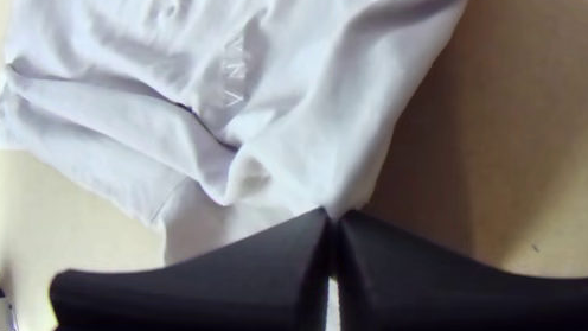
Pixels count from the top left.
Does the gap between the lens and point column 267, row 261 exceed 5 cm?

yes

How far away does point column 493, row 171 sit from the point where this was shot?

16.1 cm

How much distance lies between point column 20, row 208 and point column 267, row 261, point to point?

49.2 cm

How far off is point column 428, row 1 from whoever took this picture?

12.8 cm

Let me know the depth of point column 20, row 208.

42.2 cm

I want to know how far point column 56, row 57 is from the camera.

33.7 cm

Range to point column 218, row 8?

23.8 cm

